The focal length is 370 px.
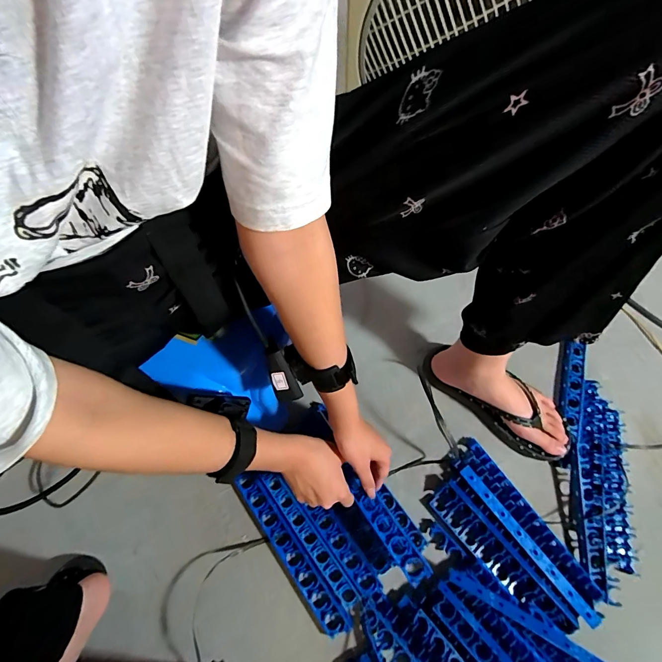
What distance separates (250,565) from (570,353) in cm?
61.6

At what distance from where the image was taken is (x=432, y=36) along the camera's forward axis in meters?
0.500

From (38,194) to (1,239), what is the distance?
0.035 meters

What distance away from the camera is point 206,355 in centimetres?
46.4

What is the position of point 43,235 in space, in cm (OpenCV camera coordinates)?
(-15.9, -5.3, 20.7)

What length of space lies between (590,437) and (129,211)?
0.689 m

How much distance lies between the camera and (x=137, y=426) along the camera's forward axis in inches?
11.04

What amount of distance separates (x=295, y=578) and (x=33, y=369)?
47.4cm

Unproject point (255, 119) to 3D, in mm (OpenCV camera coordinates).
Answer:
(-43, -120, 212)

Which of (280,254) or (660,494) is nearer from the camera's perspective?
(280,254)

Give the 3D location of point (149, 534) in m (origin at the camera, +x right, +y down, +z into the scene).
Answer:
(-0.275, 0.308, 0.567)

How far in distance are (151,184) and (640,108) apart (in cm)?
28.4

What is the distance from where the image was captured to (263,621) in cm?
52.9

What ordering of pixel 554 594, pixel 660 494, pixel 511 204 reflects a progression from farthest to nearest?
pixel 660 494
pixel 554 594
pixel 511 204

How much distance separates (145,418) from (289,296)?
0.149 metres

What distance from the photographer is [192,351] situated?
0.466 m

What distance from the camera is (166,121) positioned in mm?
194

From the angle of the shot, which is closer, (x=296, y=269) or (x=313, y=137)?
(x=313, y=137)

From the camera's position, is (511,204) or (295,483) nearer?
(511,204)

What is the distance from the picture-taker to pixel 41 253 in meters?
0.215

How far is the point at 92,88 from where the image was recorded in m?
0.166

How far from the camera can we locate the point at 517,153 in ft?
0.819

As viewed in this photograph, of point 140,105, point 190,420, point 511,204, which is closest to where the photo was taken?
point 140,105
